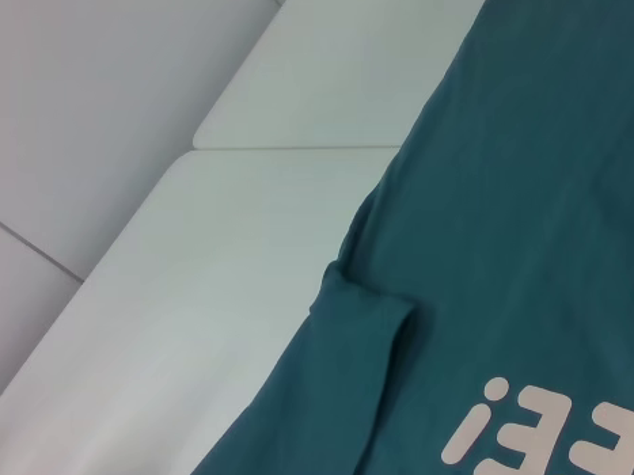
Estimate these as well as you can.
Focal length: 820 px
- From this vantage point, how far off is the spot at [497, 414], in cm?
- Depth: 40.6 cm.
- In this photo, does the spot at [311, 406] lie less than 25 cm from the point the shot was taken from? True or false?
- False
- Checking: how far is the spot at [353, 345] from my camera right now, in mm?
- It's roughly 503 mm from the lens.
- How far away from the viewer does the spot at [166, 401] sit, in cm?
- Approximately 61.6 cm.
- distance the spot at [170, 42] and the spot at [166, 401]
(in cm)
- 43.7 cm or so.
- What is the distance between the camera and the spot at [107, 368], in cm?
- 70.6 cm.
